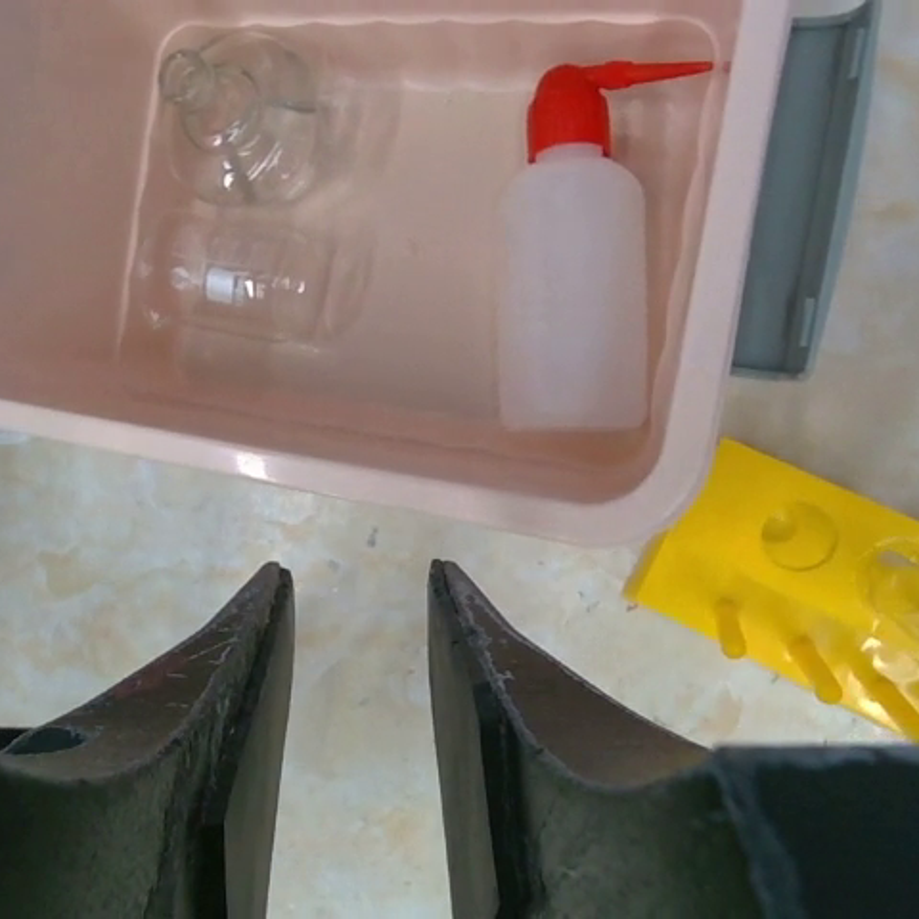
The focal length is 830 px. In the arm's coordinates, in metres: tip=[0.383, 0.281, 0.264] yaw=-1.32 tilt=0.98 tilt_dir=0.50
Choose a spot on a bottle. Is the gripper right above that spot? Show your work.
Bottle: pixel (571, 326)
Spot straight below the gripper: (554, 545)
Error right in the picture ~ 0.016 m
Error up in the picture ~ 0.089 m
Picture right, in the arm's axes = (cos(yaw), sin(yaw)) = (cos(-1.32), sin(-1.32)) = (0.248, -0.969)
Picture up, in the arm's axes = (-sin(yaw), cos(yaw)) = (0.969, 0.248)
Move = error right * picture right + error up * picture up = 0.016 * (0.248, -0.969) + 0.089 * (0.969, 0.248) = (0.090, 0.007) m
New position = tip + move = (0.383, 0.281) + (0.090, 0.007) = (0.473, 0.288) m
Distance to move = sqrt(0.090**2 + 0.007**2) = 0.090 m
Lined up (within 0.02 m)? 0.090 >= 0.02, so no
